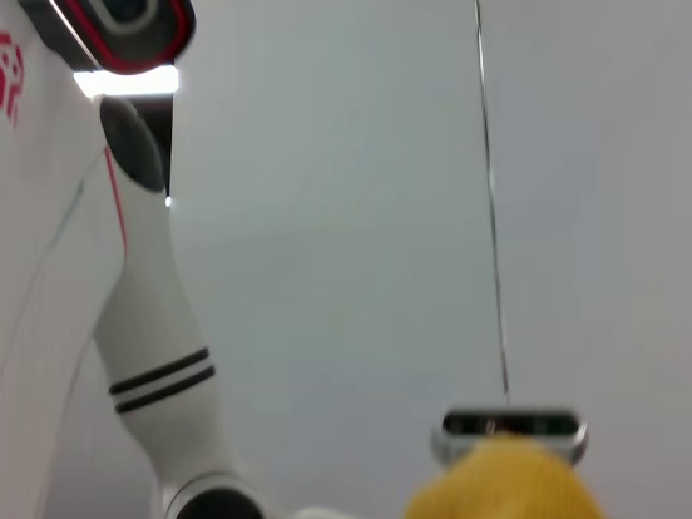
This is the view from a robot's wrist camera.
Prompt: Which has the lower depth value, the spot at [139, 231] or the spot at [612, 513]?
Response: the spot at [139, 231]

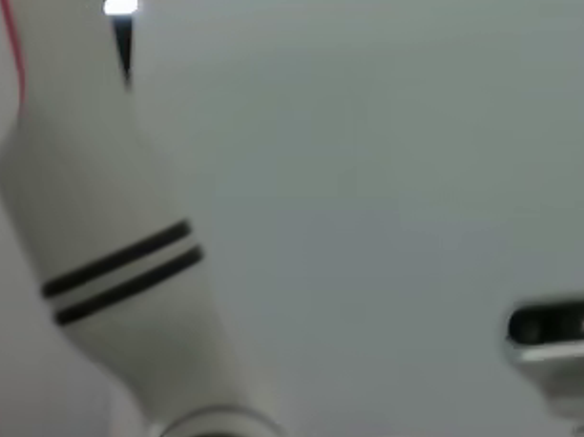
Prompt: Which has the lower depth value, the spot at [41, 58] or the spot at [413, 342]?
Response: the spot at [41, 58]

